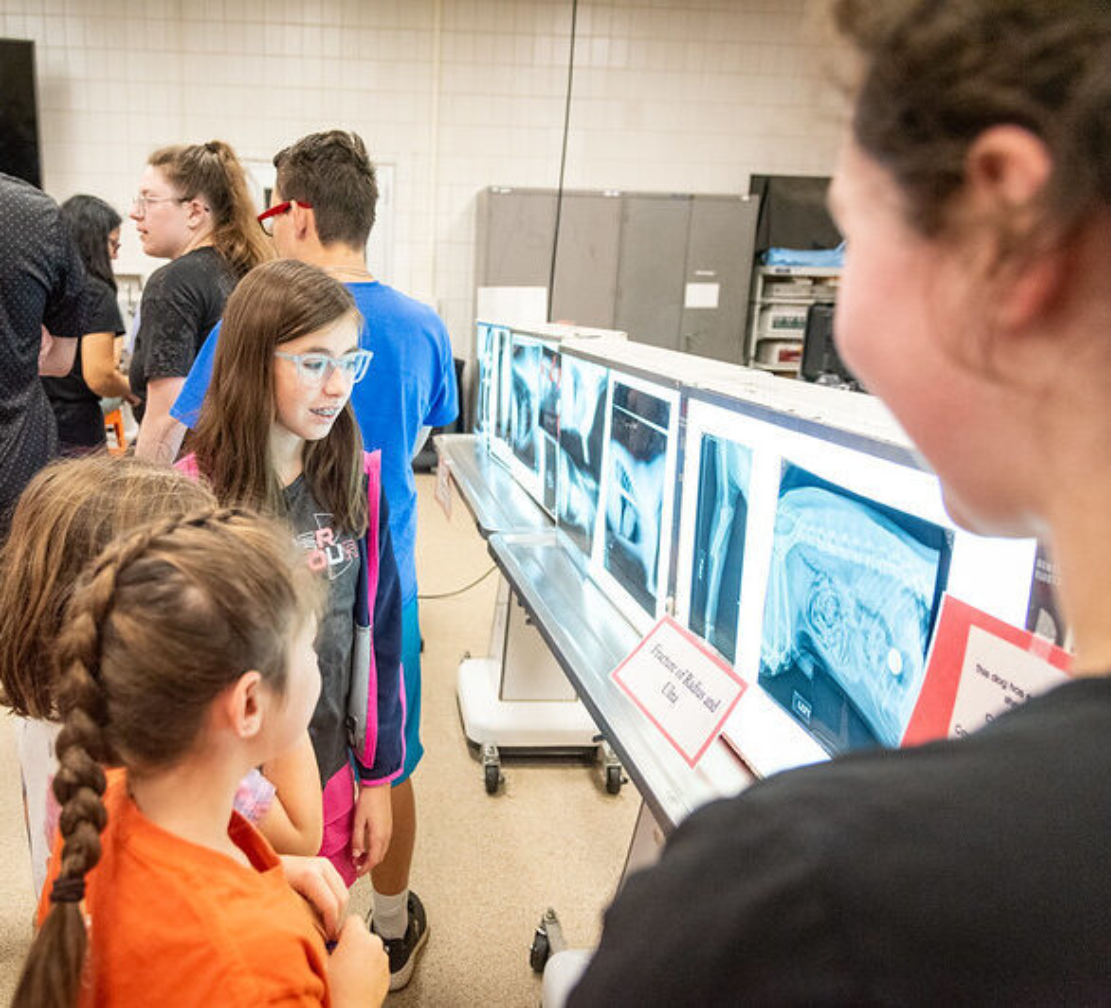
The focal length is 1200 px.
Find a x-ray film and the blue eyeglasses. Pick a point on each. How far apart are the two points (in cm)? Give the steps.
X-ray film: at (850, 612), depth ~ 140.4 cm
Blue eyeglasses: at (328, 364), depth ~ 184.0 cm
Gap across the image ~ 77.2 cm
Depth gap = 184.0 - 140.4 = 43.6 cm
Straight-line distance = sqrt(gap across the image**2 + depth gap**2) = sqrt(77.2**2 + 43.6**2) = 88.7 cm
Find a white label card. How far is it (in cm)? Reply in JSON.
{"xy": [681, 686], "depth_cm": 156.0}
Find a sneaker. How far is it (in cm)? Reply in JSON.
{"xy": [406, 944], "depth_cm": 231.5}
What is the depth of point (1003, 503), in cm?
90.6
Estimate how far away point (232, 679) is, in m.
1.311
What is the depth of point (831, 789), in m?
0.849
